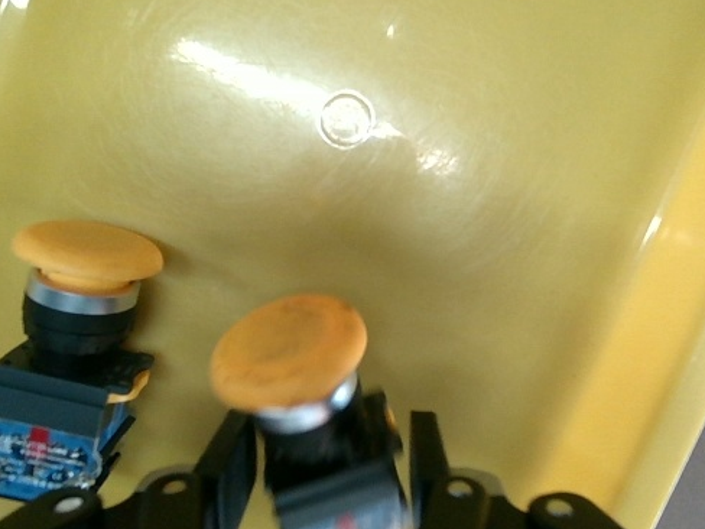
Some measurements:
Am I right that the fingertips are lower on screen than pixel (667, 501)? nope
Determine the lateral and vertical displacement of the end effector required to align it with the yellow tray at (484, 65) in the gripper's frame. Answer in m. right by 0.046 m, then up by 0.113 m
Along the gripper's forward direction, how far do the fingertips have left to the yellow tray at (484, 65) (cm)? 2.4 cm
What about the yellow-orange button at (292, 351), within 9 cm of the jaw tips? yep
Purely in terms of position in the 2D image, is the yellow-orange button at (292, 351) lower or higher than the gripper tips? higher
